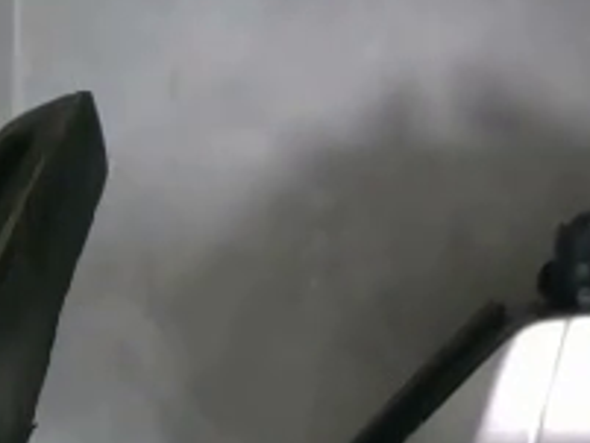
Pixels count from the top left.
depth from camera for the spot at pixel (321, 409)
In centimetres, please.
~73.1 cm
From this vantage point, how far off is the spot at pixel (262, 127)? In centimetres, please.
~70.8 cm
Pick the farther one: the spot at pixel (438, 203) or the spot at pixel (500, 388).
the spot at pixel (438, 203)
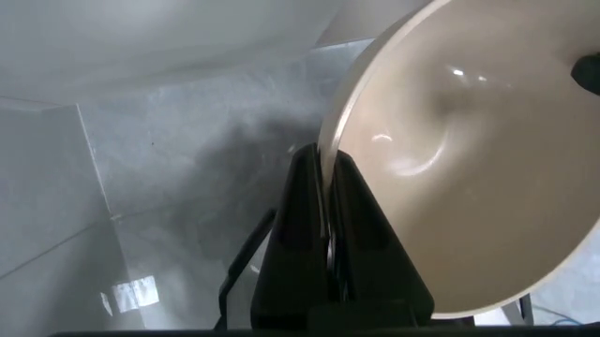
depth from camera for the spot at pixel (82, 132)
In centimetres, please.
~56.9 cm
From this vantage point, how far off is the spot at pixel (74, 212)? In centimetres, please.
~53.0 cm
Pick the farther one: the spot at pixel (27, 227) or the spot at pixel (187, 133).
the spot at pixel (187, 133)
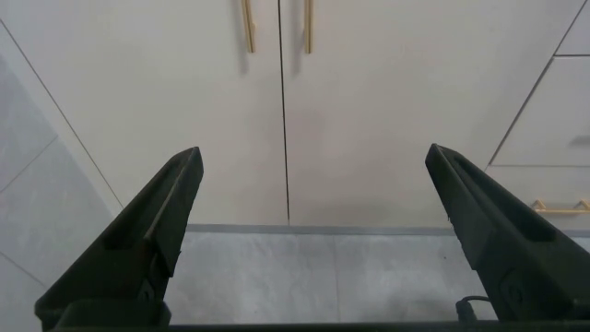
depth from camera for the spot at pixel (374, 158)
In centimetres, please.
~54.8 cm
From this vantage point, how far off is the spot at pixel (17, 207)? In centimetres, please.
~47.2 cm
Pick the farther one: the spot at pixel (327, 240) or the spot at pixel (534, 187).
the spot at pixel (327, 240)
